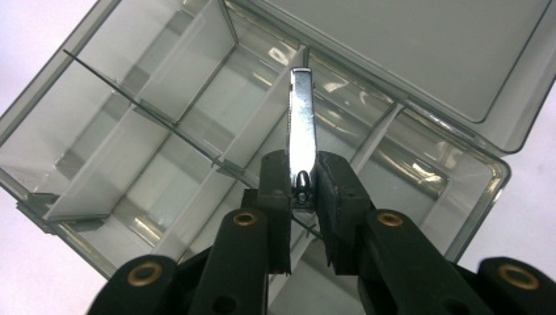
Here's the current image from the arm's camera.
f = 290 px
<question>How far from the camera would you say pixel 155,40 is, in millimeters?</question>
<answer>177 millimeters</answer>
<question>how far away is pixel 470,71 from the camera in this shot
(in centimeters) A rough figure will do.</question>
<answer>16 centimeters</answer>
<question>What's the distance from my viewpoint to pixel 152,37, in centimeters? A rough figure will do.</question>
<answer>18 centimeters</answer>
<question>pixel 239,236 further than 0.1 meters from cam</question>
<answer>No</answer>
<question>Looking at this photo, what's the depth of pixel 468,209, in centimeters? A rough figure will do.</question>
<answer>11 centimeters</answer>
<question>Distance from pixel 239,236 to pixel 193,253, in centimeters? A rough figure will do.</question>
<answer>10 centimeters</answer>
